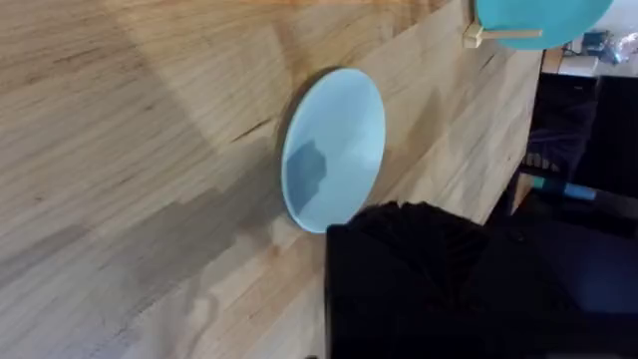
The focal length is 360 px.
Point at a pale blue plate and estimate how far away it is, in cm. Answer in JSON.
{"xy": [335, 138], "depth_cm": 24.5}
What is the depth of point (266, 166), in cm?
20.9
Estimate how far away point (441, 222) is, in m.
0.17
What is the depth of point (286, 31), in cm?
19.6
